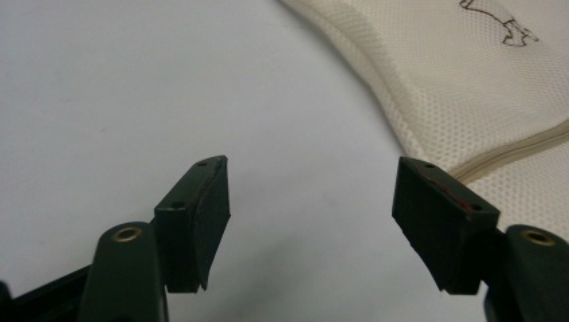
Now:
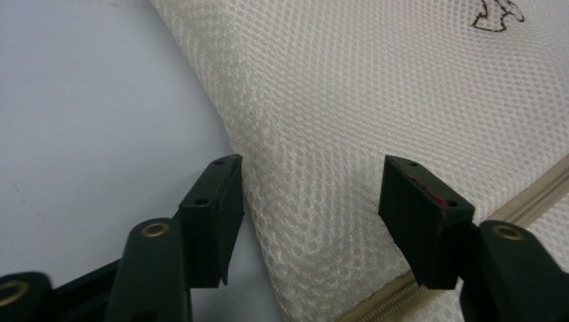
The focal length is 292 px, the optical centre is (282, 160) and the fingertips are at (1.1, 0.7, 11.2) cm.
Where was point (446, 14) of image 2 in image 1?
[483, 35]
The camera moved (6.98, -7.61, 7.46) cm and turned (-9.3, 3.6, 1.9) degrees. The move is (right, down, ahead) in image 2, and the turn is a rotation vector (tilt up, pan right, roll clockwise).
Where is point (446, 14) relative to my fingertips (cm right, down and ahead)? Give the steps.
In image 1: (483, 35)
Lens distortion: small
With the camera's turn undone = (483, 35) rotated by (9.3, -3.6, -1.9) degrees = (468, -26)
Parallax in y = -26 - 14 = -40 px
Pixels from centre = -26 - 160 = -186 px
Depth = (focal length * move down - pixels from centre * move ahead) / parallax = (292 * (-7.61) - (-186) * 7.46) / (-40) = (-2222.12 - (-1387.56)) / (-40) = -834.56 / (-40) = 20.9 cm
Right of the camera: about 11.9 cm
Down from the camera: about -10.7 cm
Offset = (right, down, depth) - fingertips = (11.9, -10.7, 20.9) - (1.1, 0.7, 11.2) = (10.8, -11.4, 9.7) cm
Between the fingers? no
